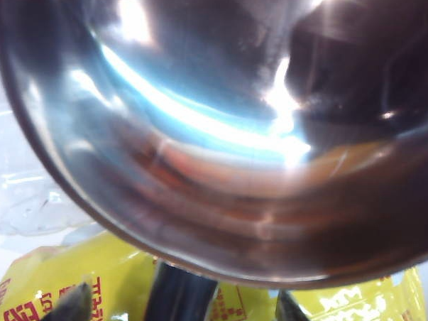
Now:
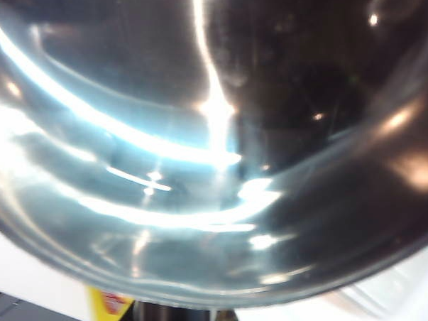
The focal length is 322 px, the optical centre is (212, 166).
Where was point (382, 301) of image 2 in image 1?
out of view
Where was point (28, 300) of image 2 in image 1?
out of view
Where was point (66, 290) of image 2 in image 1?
out of view
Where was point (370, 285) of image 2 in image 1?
out of view
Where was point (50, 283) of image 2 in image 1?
out of view
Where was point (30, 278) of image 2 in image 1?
out of view
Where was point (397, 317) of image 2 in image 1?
out of view
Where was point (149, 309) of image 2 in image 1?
on the gripper
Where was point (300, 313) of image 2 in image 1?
out of view
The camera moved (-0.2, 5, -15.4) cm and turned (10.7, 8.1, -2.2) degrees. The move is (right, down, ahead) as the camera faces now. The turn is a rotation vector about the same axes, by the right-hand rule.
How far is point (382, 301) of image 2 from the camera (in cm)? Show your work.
In image 1: out of view, so can't triangulate
Depth ~ 33.2 cm
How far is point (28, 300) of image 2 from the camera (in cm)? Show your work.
In image 1: out of view, so can't triangulate
Depth ~ 32.3 cm
